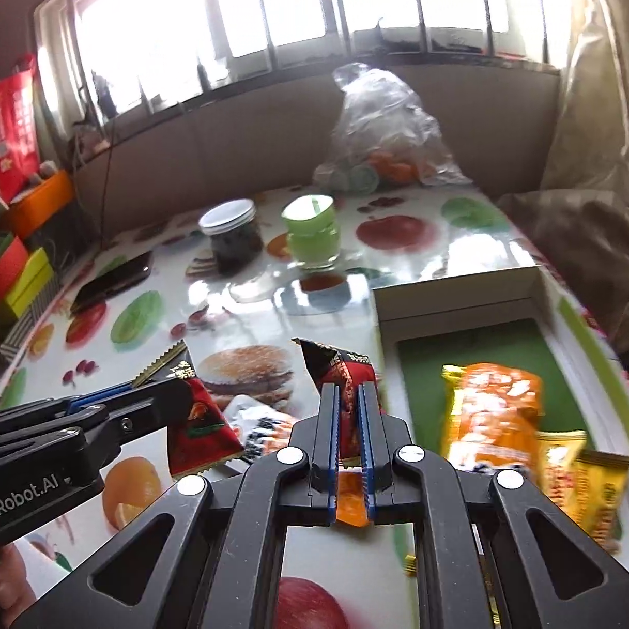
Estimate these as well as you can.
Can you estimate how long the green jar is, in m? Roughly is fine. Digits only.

0.08

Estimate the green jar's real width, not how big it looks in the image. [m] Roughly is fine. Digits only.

0.05

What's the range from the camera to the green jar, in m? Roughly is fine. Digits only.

0.30

